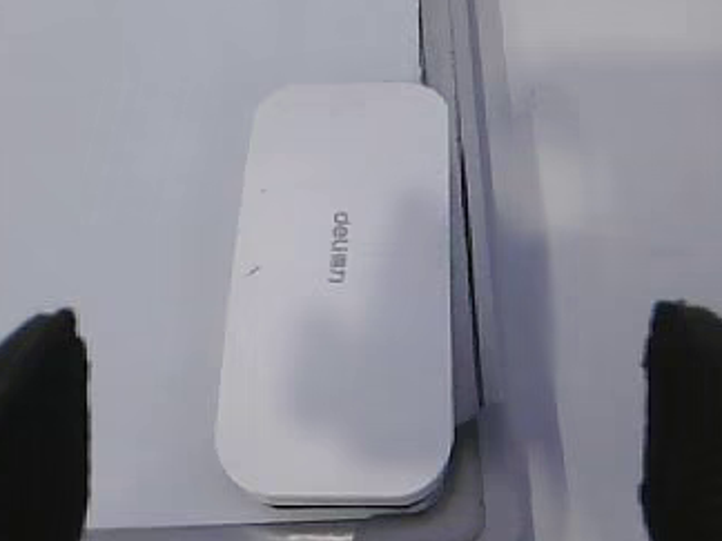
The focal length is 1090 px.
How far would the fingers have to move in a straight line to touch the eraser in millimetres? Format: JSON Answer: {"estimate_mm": 179}
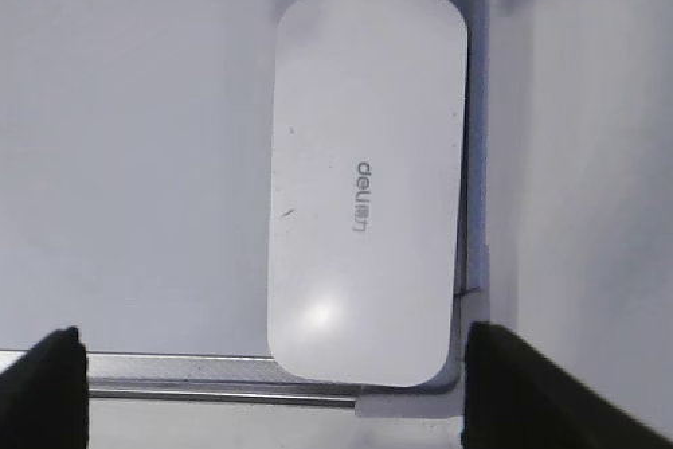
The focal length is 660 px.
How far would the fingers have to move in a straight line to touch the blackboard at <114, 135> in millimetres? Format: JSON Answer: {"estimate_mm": 167}
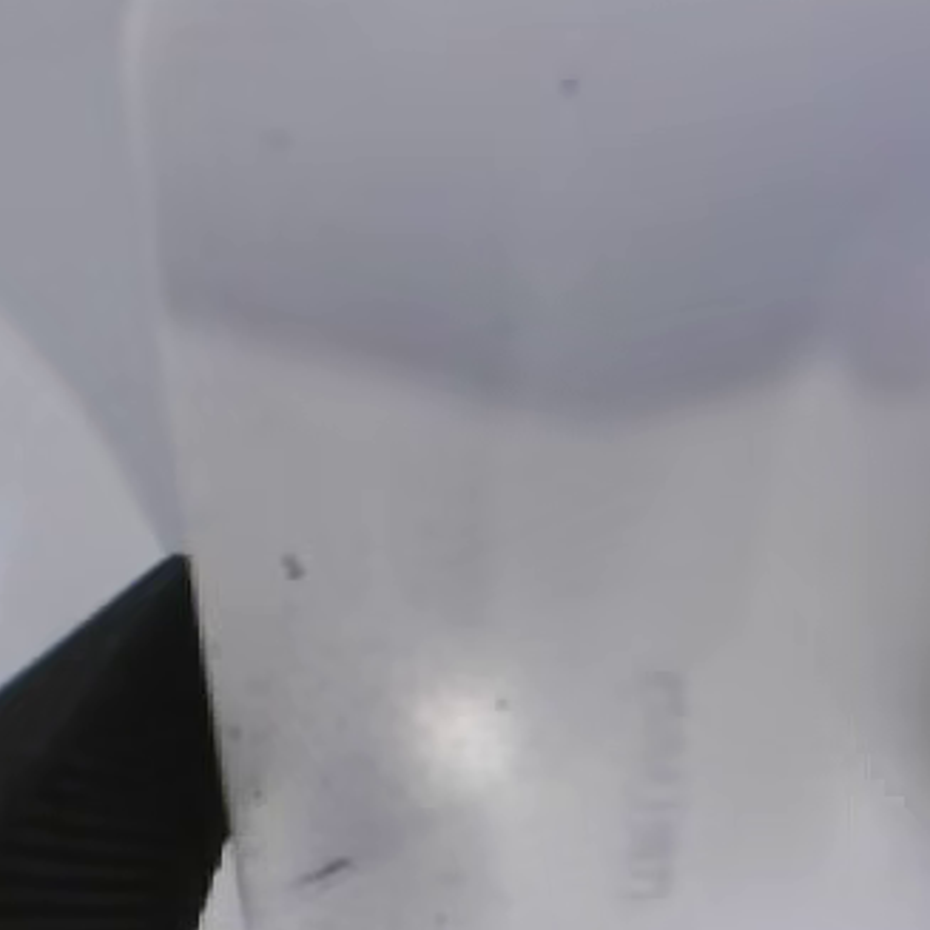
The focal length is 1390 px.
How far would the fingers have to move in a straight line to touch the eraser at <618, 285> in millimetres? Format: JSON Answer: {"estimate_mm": 40}
